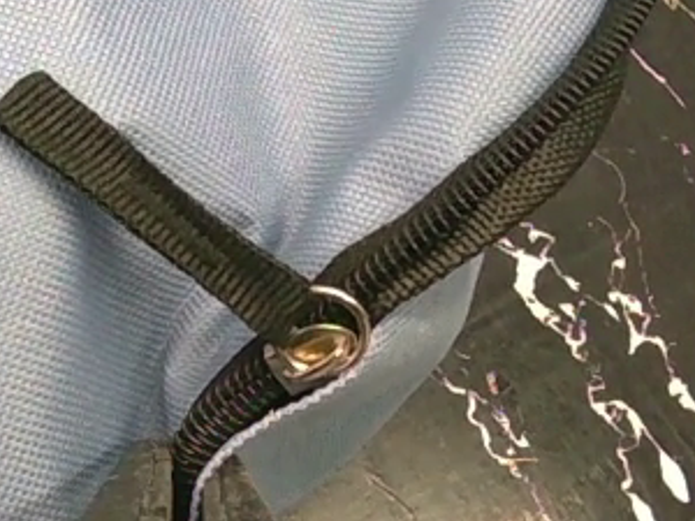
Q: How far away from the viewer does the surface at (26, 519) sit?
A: 12.8 cm
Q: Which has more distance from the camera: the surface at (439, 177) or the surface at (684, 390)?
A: the surface at (684, 390)
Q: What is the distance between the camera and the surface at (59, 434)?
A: 13.1 cm
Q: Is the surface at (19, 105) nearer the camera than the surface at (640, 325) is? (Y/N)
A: Y
